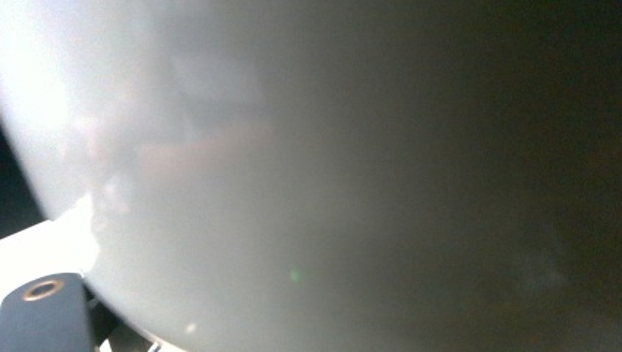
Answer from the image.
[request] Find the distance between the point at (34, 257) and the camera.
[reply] ~44.0 centimeters.
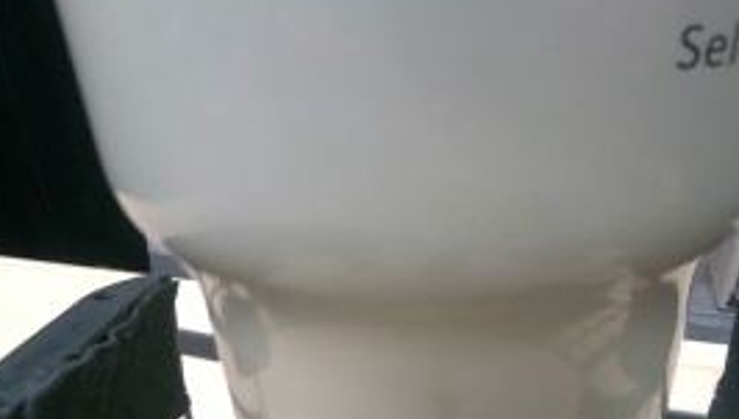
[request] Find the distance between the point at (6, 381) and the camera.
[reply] ~6.6 centimeters.
